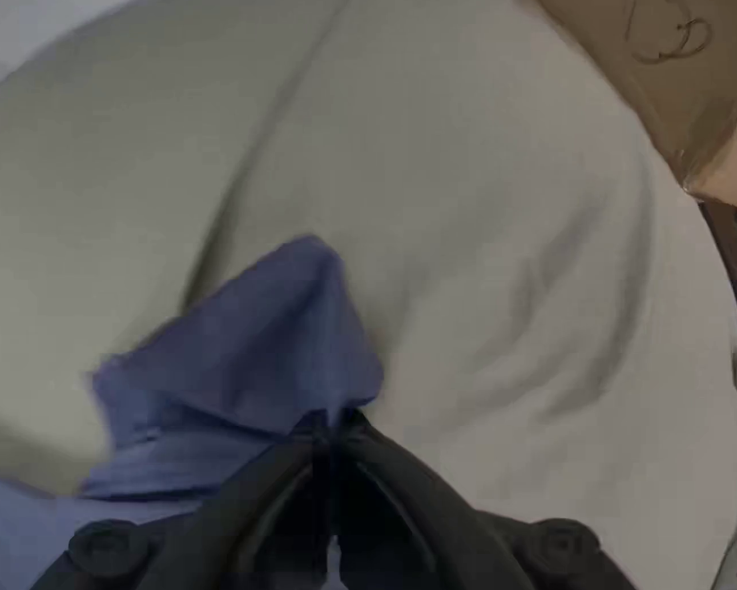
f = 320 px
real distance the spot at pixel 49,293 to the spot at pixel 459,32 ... 45 cm
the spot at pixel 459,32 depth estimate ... 27 cm
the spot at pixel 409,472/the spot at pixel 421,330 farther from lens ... The spot at pixel 421,330
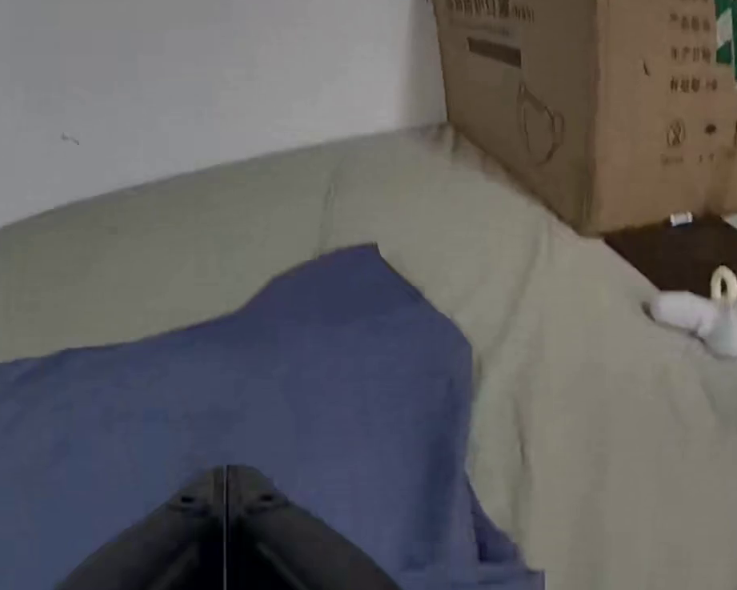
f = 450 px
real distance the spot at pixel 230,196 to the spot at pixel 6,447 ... 62 cm
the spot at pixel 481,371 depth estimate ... 43 cm
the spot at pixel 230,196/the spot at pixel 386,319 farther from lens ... The spot at pixel 230,196
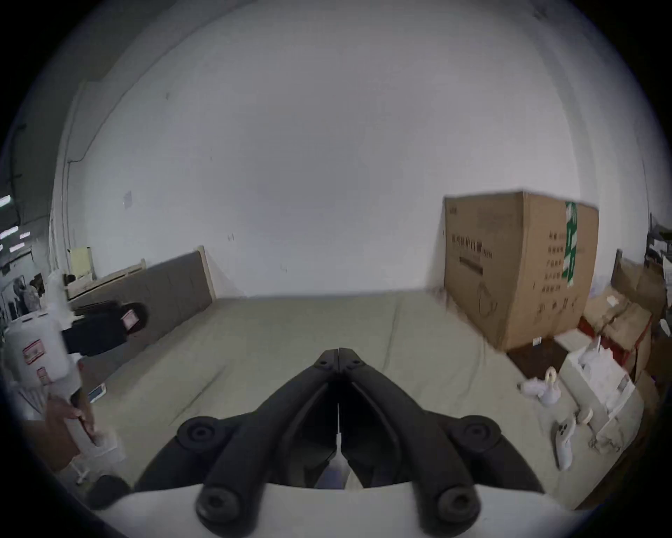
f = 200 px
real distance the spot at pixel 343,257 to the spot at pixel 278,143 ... 74 cm
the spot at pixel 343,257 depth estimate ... 108 cm
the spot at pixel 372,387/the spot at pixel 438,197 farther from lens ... The spot at pixel 438,197
